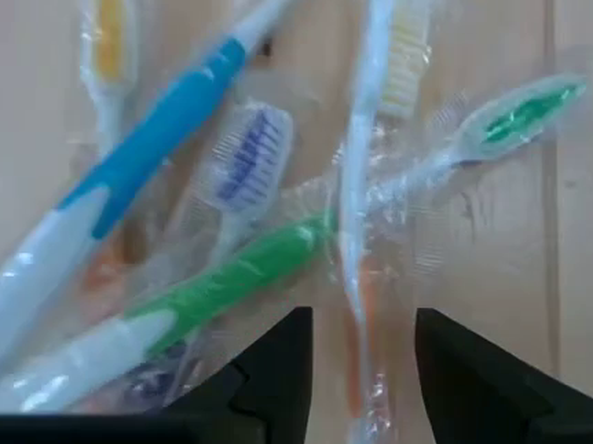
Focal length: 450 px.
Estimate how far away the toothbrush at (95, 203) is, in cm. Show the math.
True span ≈ 1.3 cm
Edges: (76, 187), (117, 221)
Span in pixels = √((117 − 76)² + (221 − 187)²) = 53 px
Depth = focal length × true span / span in pixels = 450 × 1.3 / 53 = 11.0 cm
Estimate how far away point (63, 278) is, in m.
0.118
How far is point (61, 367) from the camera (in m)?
0.114
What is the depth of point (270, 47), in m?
0.122
